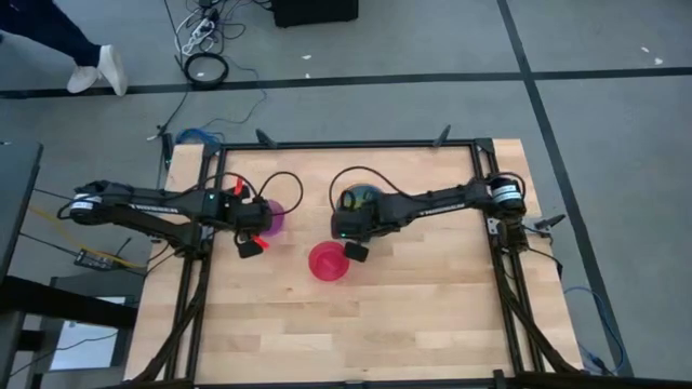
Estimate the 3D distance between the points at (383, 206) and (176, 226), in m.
0.545
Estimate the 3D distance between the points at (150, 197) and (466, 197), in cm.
63.1
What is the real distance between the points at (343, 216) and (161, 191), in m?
0.378
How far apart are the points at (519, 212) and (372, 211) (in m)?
0.348
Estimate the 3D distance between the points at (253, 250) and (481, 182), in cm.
56.1
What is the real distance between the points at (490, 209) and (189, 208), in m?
0.608
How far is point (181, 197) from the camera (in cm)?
71.4
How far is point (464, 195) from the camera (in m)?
0.677
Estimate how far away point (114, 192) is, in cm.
67.5
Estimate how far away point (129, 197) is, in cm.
68.3
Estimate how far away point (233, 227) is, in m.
0.747
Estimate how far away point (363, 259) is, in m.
0.868
